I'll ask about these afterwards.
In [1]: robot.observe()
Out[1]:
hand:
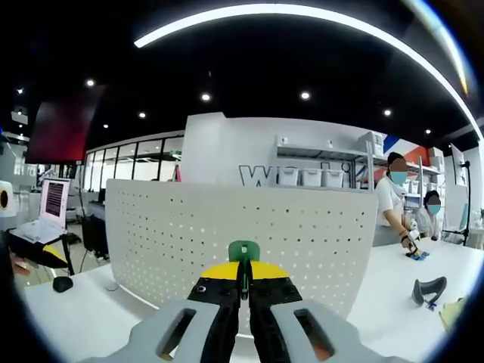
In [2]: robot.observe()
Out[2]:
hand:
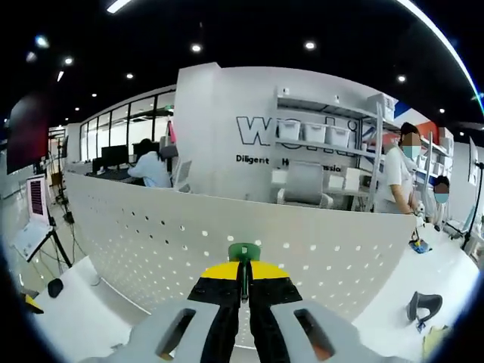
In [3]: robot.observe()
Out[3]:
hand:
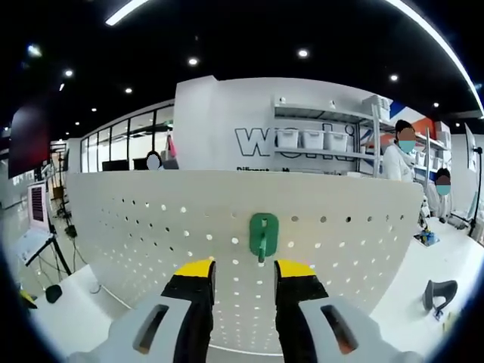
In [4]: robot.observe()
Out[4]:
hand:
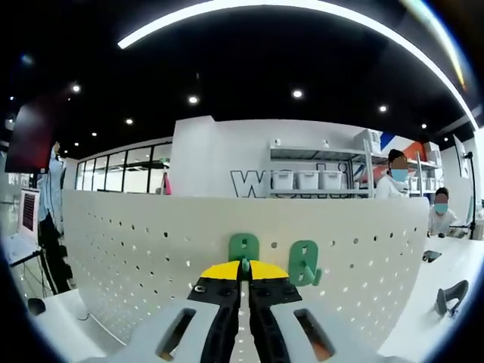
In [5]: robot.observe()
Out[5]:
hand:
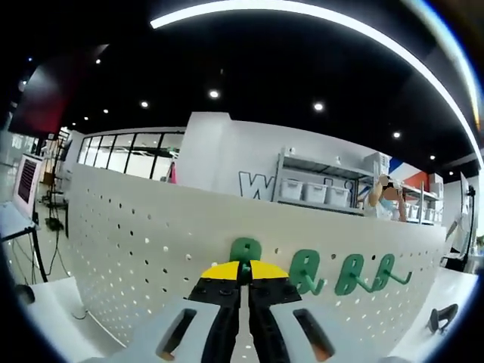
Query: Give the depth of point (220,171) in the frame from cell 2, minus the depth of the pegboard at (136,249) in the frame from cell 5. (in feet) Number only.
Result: 8.2
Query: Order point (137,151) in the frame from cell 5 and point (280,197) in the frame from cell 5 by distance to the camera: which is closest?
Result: point (280,197) in the frame from cell 5
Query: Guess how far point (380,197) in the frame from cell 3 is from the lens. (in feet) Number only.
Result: 0.4
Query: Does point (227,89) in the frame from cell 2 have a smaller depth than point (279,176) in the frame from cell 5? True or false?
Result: false
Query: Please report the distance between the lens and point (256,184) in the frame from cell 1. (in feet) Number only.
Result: 8.9
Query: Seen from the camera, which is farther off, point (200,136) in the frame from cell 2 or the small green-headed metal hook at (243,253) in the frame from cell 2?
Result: point (200,136) in the frame from cell 2
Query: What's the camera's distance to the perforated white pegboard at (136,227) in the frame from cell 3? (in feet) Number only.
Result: 0.6
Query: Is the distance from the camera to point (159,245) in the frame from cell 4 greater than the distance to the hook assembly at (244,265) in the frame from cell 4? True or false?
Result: true
